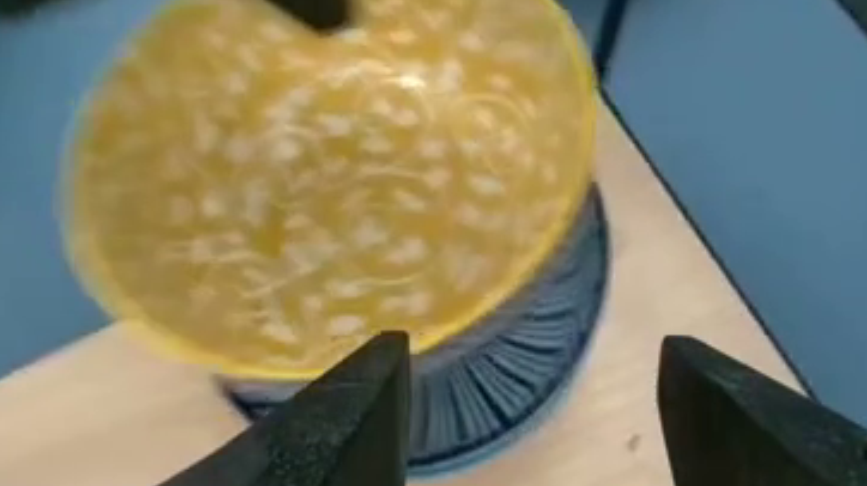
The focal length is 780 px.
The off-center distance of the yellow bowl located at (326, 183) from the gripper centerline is 5.0cm to the left.
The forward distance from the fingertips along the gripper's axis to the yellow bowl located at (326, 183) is 11.4cm.
